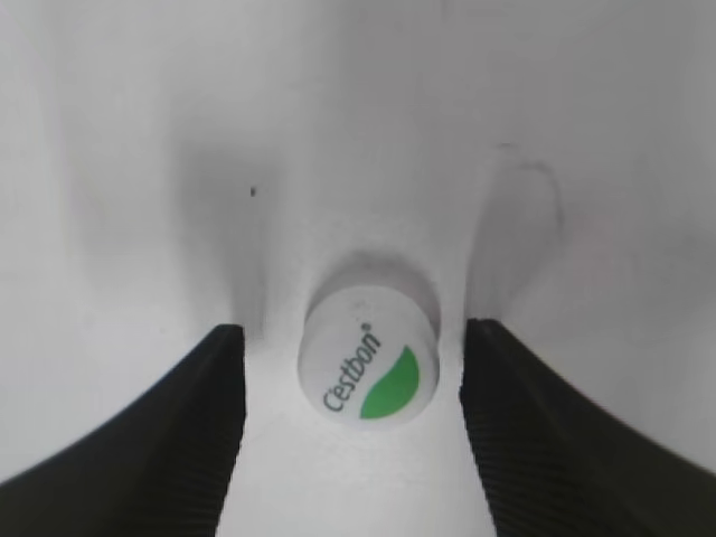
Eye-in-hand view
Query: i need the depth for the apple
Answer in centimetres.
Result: There isn't an apple in this view.
Query: Locate the cap and estimate the distance from the camera (centimetres).
Result: (x=368, y=365), 11.1cm
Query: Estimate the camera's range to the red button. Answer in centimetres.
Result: This image doesn't seem to have a red button in it.
